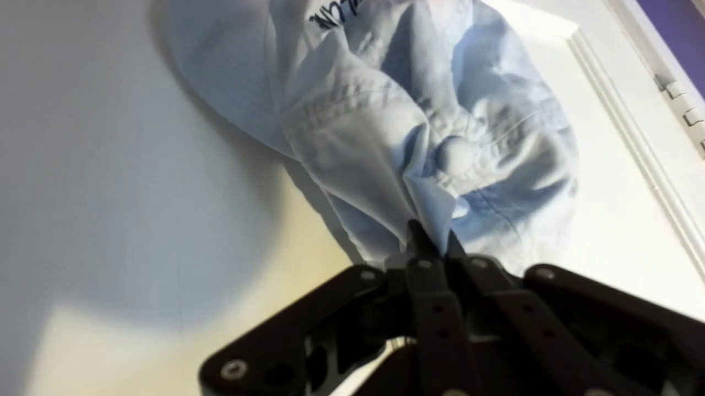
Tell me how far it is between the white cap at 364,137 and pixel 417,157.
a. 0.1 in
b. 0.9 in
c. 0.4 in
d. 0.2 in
b. 0.9 in
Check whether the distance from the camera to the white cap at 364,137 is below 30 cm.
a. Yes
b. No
a. Yes
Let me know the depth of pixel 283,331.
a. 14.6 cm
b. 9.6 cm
b. 9.6 cm
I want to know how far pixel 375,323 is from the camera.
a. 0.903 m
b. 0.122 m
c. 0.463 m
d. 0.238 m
b. 0.122 m
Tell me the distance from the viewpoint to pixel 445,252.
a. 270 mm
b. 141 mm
b. 141 mm
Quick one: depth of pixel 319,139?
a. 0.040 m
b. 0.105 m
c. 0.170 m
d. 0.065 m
c. 0.170 m
